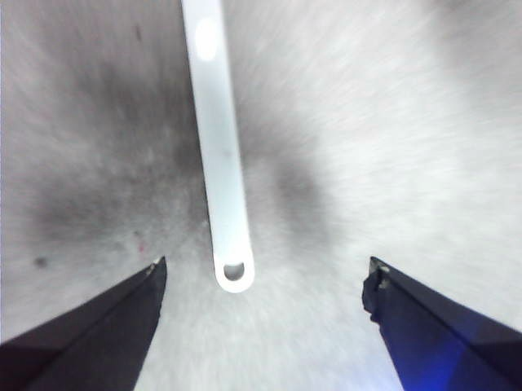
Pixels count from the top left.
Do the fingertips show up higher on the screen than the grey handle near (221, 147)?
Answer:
No.
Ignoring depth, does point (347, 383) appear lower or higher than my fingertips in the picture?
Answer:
Lower.
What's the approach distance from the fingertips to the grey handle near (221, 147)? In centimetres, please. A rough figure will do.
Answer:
Around 7 cm.
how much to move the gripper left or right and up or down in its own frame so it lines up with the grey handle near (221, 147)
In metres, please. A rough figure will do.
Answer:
Left: 0.02 m, up: 0.03 m.
